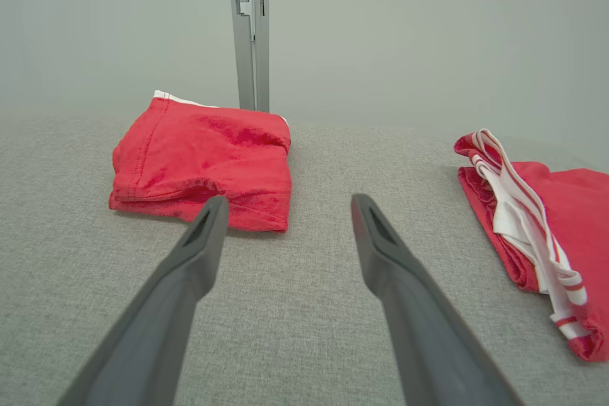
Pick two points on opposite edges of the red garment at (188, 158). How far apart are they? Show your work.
Real size ≈ 15.8 cm
Edges: (116, 147), (290, 175)
Size in the image = √((290 - 116)² + (175 - 147)²) = 176 px
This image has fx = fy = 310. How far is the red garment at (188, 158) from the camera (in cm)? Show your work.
Distance = focal length · real size / size in the image = 310 · 15.8 / 176 = 27.8 cm
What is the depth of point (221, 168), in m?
0.263
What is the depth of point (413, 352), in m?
0.063
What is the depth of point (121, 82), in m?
0.796
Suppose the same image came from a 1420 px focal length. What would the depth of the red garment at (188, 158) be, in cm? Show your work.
Distance = focal length · real size / size in the image = 1420 · 15.8 / 176 = 127.5 cm
